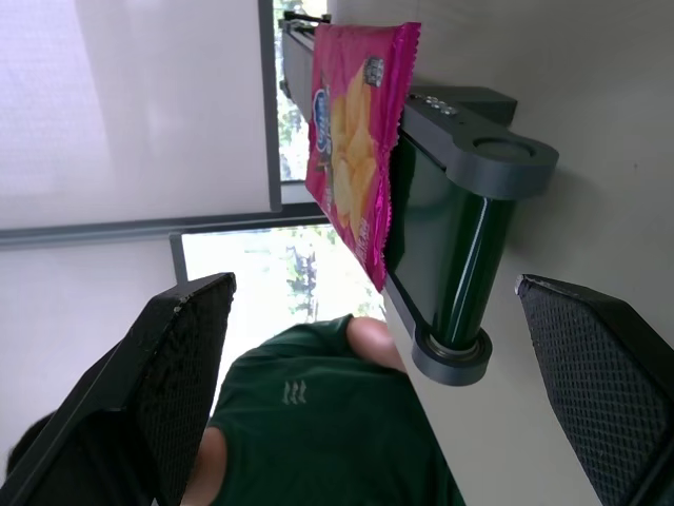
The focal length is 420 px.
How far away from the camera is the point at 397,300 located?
7.92 inches

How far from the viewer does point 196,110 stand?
2.737 feet

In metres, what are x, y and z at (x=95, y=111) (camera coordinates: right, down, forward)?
(-0.465, -0.277, 0.795)

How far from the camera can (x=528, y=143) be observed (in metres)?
0.146

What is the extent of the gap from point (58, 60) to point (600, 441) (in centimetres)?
94.9

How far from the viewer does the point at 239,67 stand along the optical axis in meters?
0.814

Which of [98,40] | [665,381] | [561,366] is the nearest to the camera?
[665,381]

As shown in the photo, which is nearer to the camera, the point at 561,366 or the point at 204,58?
the point at 561,366

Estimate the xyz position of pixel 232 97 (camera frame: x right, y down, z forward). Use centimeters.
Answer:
(-21.0, -31.7, 83.7)

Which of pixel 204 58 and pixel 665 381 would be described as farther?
pixel 204 58

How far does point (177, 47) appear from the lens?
0.774 metres

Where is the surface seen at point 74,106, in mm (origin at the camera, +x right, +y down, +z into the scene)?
(-499, -281, 784)

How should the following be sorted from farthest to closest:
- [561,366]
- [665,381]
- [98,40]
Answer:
[98,40]
[561,366]
[665,381]

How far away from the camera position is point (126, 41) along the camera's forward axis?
2.468 ft

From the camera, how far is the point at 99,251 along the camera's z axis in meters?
0.889

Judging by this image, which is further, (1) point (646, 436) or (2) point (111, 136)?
(2) point (111, 136)

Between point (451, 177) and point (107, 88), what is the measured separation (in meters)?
0.846

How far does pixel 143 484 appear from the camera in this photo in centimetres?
6.3

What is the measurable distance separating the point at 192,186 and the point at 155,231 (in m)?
0.127

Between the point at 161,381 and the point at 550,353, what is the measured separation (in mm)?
78

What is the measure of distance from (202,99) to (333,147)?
0.672m

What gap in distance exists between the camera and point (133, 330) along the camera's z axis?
68mm

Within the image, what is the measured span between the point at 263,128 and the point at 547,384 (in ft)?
2.844
